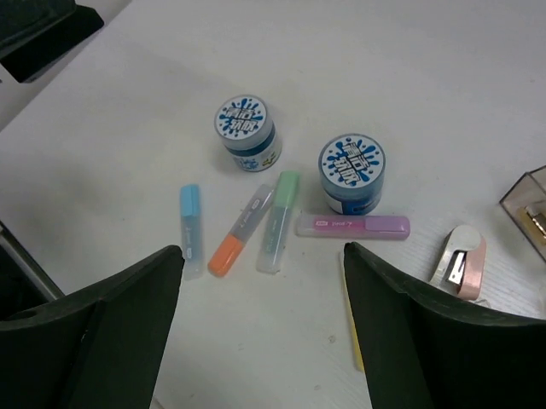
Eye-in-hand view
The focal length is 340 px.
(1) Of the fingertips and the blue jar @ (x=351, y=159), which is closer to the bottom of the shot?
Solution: the fingertips
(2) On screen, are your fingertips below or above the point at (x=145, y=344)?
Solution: above
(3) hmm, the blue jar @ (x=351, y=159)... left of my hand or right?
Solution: right
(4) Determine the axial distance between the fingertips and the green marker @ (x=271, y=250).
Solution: 12.0 centimetres
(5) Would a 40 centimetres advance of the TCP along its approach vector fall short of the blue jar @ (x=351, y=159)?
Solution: no
